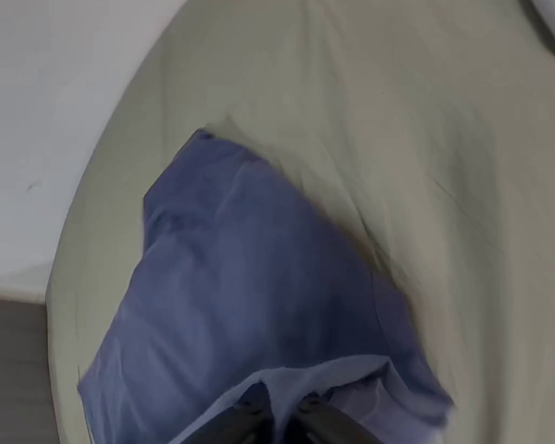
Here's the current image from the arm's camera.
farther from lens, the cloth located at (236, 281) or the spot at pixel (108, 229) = the spot at pixel (108, 229)
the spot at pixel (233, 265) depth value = 24 centimetres
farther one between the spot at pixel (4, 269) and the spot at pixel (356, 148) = the spot at pixel (4, 269)
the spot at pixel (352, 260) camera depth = 19 centimetres
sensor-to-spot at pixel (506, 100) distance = 16 centimetres
